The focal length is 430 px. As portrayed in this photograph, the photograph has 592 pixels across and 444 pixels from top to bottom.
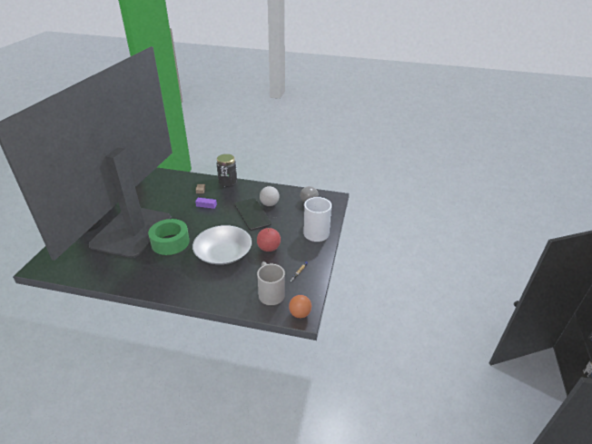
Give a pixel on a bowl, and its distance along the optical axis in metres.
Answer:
(222, 244), 1.297 metres

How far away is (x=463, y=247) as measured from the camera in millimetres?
2524

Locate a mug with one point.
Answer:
(317, 221)

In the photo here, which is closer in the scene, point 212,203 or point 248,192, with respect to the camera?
point 212,203

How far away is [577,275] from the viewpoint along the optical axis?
163.7 centimetres

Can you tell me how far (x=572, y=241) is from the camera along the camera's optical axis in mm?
1484

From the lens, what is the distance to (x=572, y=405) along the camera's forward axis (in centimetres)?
108.9

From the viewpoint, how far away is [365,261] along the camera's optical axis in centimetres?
241.9

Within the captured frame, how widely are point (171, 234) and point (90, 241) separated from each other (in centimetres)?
23.3

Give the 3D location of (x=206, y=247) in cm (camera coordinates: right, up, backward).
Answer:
(-26.6, -7.6, -127.9)

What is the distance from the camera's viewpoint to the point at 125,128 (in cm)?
121.9

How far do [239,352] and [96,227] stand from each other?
88.9cm

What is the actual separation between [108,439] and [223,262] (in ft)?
3.177

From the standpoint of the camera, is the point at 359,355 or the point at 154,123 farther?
the point at 359,355

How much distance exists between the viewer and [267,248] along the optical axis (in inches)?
49.09

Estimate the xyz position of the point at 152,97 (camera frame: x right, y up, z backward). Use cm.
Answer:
(-43.9, 37.9, -131.2)

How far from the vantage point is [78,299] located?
2.167 meters

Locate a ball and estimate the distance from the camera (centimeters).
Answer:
(300, 306), 104.7 centimeters

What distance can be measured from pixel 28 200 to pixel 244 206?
2.136 feet

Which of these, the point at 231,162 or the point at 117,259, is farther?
the point at 231,162
